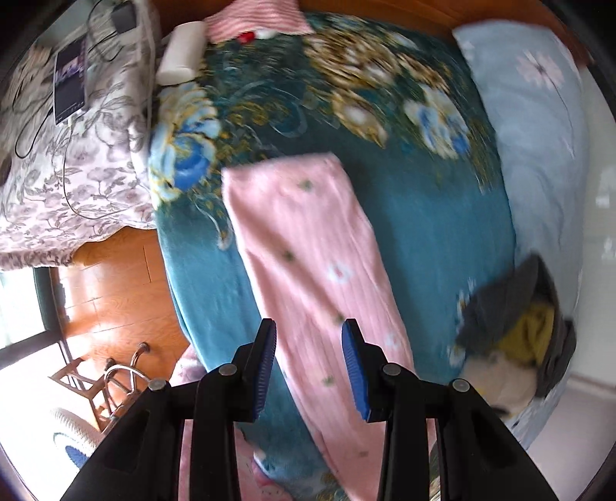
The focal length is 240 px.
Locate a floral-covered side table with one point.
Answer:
[65, 153]

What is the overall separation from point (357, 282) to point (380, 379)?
9.49 inches

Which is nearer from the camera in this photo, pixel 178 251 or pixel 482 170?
pixel 178 251

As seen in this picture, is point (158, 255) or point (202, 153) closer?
point (202, 153)

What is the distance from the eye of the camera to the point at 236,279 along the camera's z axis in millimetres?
311

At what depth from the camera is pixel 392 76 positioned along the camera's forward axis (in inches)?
14.31

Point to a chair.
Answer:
(107,378)

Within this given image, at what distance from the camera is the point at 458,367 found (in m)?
0.409

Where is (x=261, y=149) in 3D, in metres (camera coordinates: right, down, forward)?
(-0.065, -0.164, 0.314)

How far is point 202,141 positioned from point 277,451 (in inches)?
20.91

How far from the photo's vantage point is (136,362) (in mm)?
641

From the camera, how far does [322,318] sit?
31.3 cm

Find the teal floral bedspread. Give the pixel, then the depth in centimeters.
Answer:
[423,215], 37.9 centimeters

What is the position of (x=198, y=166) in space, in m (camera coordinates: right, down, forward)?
(-0.156, -0.137, 0.295)

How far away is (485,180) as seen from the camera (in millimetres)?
421

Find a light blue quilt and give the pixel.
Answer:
(539, 127)

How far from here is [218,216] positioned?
0.999ft

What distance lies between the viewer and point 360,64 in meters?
0.347

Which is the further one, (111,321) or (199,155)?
(111,321)

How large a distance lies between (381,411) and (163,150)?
0.391 m

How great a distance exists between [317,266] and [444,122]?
437mm
